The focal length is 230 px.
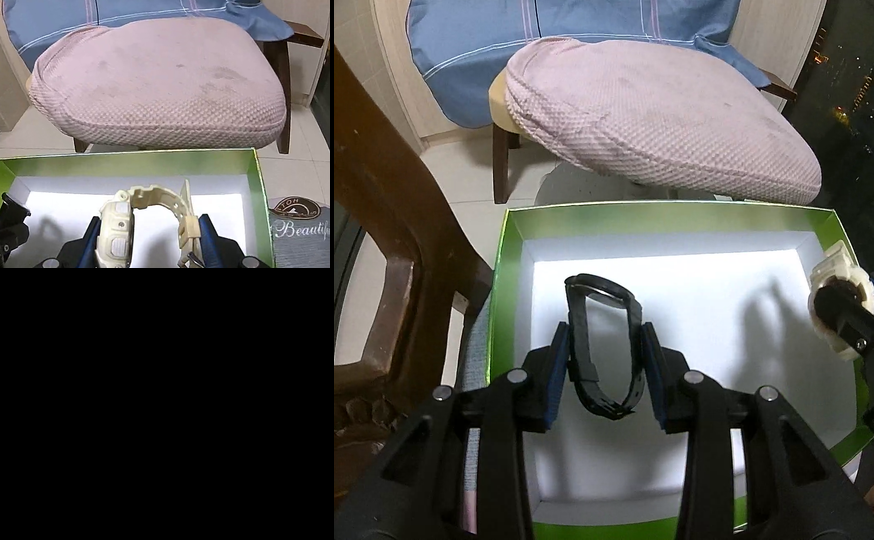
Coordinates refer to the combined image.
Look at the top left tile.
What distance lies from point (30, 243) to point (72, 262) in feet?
0.645

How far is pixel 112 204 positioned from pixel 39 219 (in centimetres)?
18.8

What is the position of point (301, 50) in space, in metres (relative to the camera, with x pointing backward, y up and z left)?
(-0.809, 0.387, -0.596)

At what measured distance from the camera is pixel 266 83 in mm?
265

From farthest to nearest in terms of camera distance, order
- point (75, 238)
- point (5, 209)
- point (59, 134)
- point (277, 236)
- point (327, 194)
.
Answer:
point (59, 134), point (327, 194), point (75, 238), point (277, 236), point (5, 209)

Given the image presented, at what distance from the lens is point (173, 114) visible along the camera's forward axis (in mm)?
227

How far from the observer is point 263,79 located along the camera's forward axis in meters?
0.273

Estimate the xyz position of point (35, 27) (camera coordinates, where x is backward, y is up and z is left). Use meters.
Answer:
(-0.653, 0.409, 0.458)

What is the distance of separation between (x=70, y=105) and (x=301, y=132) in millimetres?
952

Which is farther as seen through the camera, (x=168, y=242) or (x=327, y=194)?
(x=327, y=194)

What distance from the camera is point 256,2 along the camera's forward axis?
0.662 metres

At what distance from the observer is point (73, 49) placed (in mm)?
381

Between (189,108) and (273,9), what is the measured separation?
0.778m

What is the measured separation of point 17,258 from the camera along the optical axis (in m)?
0.190

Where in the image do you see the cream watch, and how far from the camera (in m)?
(145, 248), 0.195 m

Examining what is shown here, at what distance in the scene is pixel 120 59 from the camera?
321 mm

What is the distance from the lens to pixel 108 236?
0.303 feet

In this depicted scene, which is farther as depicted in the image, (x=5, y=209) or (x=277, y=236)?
(x=277, y=236)
